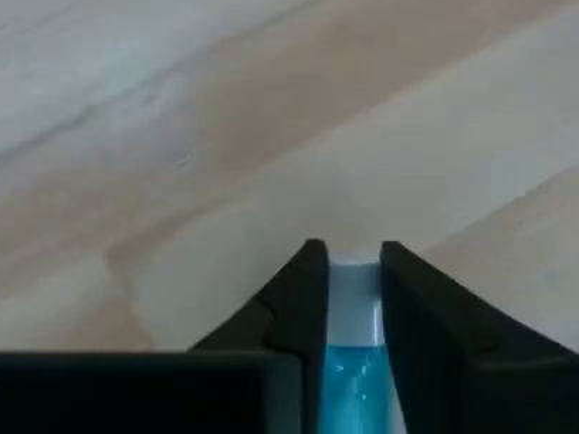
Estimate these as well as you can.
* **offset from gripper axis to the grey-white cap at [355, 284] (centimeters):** right by 0.0, then down by 0.5
